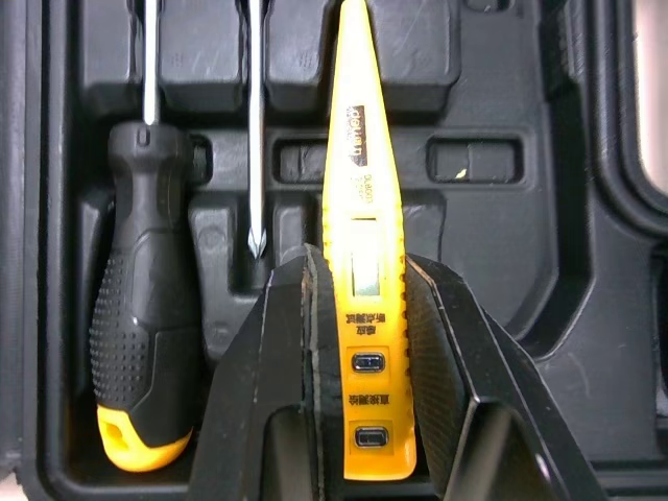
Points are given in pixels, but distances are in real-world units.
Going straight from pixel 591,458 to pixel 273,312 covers 10.1 centimeters.
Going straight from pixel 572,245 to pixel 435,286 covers 6.7 centimeters.
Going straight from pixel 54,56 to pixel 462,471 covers 12.9 centimeters.
